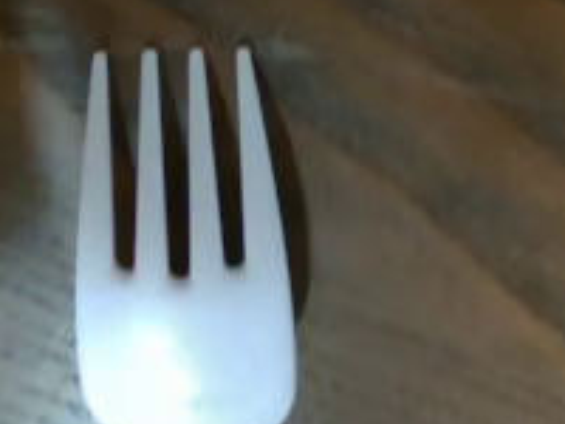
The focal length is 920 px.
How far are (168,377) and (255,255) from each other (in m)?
0.020

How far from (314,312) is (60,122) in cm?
4.0

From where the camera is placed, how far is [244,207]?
107mm

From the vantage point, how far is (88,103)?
0.100 meters

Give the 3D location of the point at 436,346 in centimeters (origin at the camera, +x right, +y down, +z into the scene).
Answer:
(1.9, 1.7, 12.1)

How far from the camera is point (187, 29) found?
0.317ft

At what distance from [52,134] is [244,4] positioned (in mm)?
26

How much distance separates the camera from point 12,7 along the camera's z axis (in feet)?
0.308

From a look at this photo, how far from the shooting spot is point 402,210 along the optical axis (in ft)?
0.362

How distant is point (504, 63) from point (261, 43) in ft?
0.087

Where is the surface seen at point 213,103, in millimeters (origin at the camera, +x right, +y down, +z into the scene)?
(-8, -12, 101)

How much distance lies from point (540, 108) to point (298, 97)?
2.7 cm

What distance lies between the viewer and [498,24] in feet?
0.325

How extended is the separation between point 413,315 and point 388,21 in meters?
0.039

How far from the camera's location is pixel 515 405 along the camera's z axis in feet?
0.418

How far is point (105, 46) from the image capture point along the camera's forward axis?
0.318 feet

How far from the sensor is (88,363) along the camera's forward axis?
0.113 m

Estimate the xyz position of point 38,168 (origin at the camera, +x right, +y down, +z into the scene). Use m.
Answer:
(-0.028, -0.005, 0.104)
